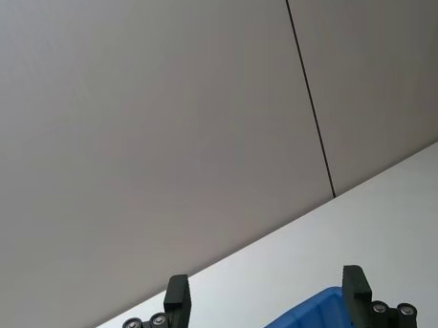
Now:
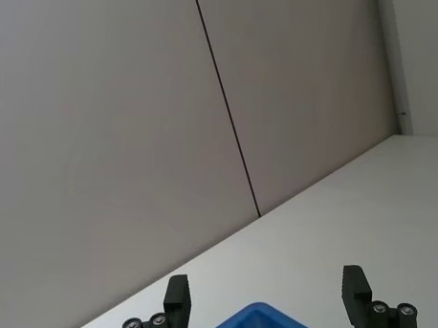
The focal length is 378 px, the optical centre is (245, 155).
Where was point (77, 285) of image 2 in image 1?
[164, 252]
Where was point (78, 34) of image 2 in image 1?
[168, 19]
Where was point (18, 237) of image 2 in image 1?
[116, 207]
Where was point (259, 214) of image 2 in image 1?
[334, 195]
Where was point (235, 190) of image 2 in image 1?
[311, 170]
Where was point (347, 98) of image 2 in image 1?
[434, 77]
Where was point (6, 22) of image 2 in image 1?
[105, 11]
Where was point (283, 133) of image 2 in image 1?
[363, 113]
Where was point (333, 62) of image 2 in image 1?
[421, 38]
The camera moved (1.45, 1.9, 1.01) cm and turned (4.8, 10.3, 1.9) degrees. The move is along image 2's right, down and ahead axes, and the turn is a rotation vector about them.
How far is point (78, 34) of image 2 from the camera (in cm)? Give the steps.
Same point in image 1: (168, 19)
Lens distortion: small
With the camera's turn undone = (168, 19) rotated by (-4.8, -10.3, -1.9) degrees = (93, 51)
Disparity in y = 51 - 34 = 17 px
Pixels from centre = 51 - 155 = -104 px
Depth = (focal length * move down - pixels from centre * move ahead) / disparity = (378 * 1.9 - (-104) * 1.01) / 17 = (718.2 - (-105.04)) / 17 = 823.24 / 17 = 48.4 cm
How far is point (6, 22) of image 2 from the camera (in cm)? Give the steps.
Same point in image 1: (105, 11)
Lens distortion: small
With the camera's turn undone = (105, 11) rotated by (-4.8, -10.3, -1.9) degrees = (22, 41)
Disparity in y = 41 - 22 = 19 px
Pixels from centre = 41 - 155 = -114 px
Depth = (focal length * move down - pixels from centre * move ahead) / disparity = (378 * 1.9 - (-114) * 1.01) / 19 = (718.2 - (-115.14)) / 19 = 833.34 / 19 = 43.9 cm
